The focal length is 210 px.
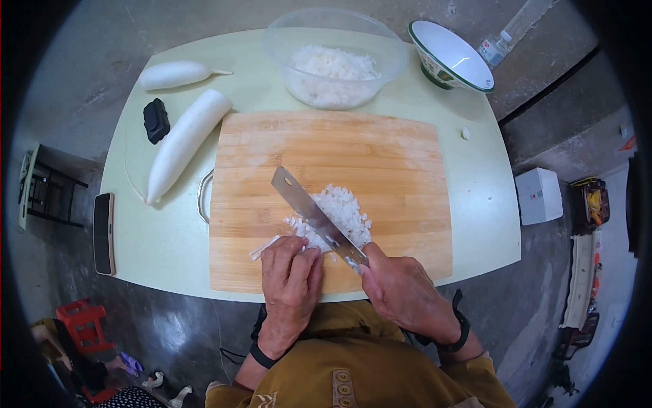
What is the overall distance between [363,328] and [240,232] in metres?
0.282

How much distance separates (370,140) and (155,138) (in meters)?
0.394

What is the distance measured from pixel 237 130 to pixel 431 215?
33.5 centimetres

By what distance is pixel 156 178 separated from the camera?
0.242 meters

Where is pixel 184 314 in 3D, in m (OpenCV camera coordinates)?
(-0.758, 0.594, 0.833)

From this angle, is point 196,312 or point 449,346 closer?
point 449,346

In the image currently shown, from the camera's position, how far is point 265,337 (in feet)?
0.763

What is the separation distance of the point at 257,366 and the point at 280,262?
0.176 m

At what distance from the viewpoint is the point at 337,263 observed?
27.4 cm

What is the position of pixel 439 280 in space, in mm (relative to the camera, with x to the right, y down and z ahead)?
(189, 123, 289)

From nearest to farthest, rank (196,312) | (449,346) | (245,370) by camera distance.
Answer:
(449,346) → (245,370) → (196,312)

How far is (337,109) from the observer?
324mm

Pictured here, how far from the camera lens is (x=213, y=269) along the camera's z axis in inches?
10.17

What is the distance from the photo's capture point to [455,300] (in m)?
0.233

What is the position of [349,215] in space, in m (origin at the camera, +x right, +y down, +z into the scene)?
(0.034, 0.014, 0.274)

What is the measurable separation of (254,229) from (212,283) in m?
0.104

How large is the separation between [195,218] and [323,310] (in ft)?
0.940

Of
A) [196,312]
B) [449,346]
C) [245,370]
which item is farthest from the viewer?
[196,312]

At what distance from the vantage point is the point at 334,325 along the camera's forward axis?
34.8 cm

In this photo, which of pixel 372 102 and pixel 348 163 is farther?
pixel 372 102

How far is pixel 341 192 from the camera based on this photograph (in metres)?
0.286

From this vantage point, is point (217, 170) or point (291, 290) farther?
point (217, 170)

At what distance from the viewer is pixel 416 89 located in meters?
0.375
